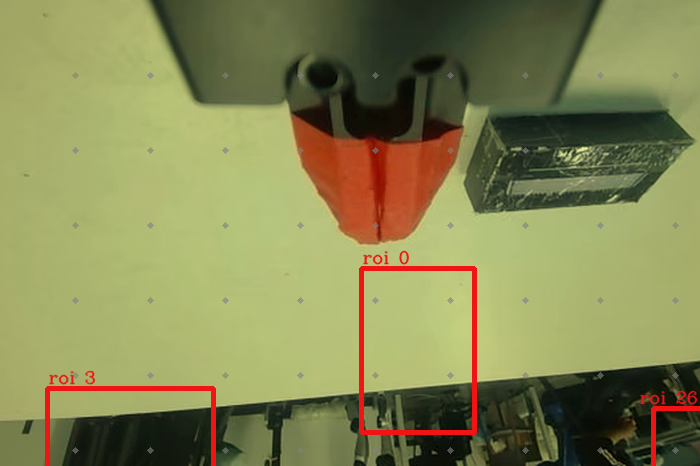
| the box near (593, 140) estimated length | 118 mm |
